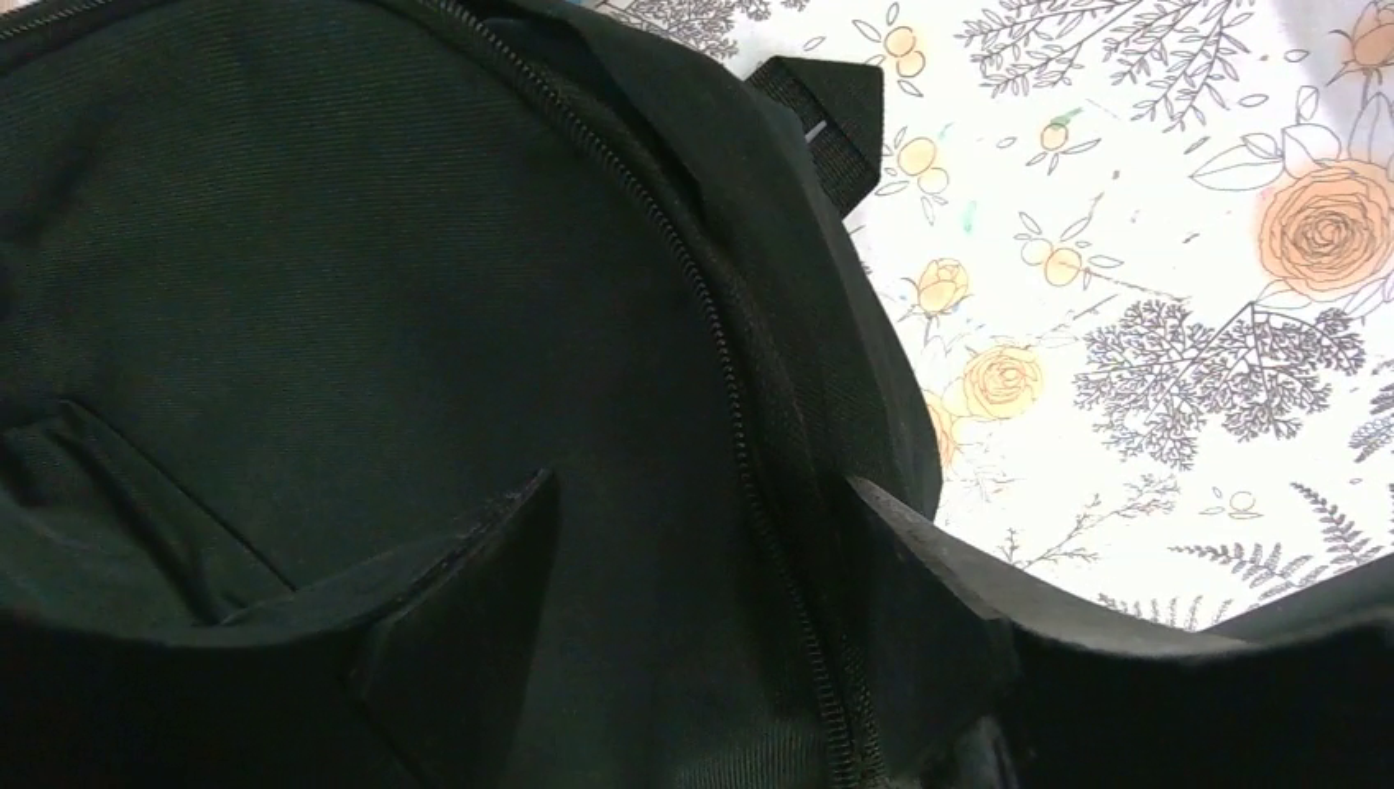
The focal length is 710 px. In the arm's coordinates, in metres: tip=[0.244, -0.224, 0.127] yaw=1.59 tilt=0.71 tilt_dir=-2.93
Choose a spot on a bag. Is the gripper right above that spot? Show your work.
Bag: at (329, 296)
Where the gripper would land: (690, 490)
Error right in the picture ≈ -0.088 m
Error up in the picture ≈ 0.040 m
Picture right, in the arm's axes = (cos(yaw), sin(yaw)) = (cos(1.59), sin(1.59)) = (-0.019, 1.000)
Picture up, in the arm's axes = (-sin(yaw), cos(yaw)) = (-1.000, -0.019)
Move = error right × picture right + error up × picture up = -0.088 × (-0.019, 1.000) + 0.040 × (-1.000, -0.019) = (-0.038, -0.089) m
Target = tip + move = (0.244, -0.224) + (-0.038, -0.089) = (0.206, -0.313) m
Length of the move = √((-0.038)² + (-0.089)²) = 0.097 m
Lined up (within 0.02 m)? 0.097 ≥ 0.02, so no
